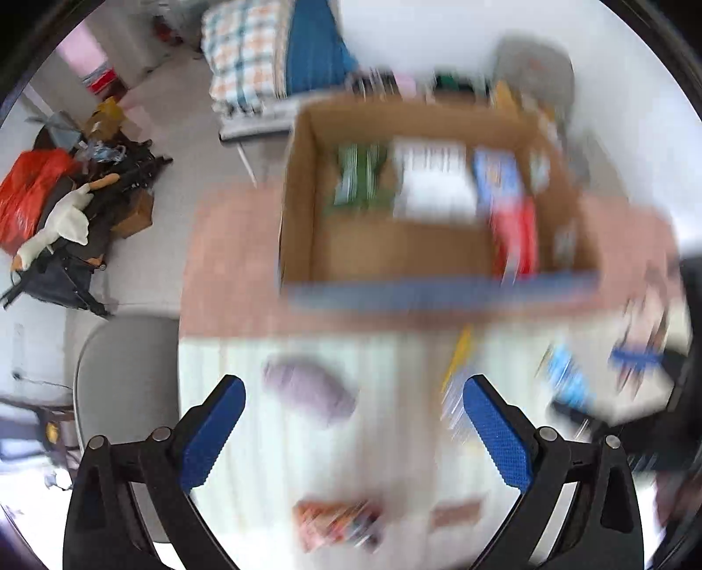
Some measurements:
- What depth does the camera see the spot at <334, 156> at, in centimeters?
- 35.0 cm
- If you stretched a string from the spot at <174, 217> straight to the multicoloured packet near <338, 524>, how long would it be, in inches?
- 60.3 in
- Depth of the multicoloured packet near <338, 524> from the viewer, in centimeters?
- 23.0 cm
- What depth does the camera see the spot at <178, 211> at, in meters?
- 1.204 m
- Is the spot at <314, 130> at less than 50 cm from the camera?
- yes
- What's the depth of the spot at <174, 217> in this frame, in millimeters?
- 1197 mm
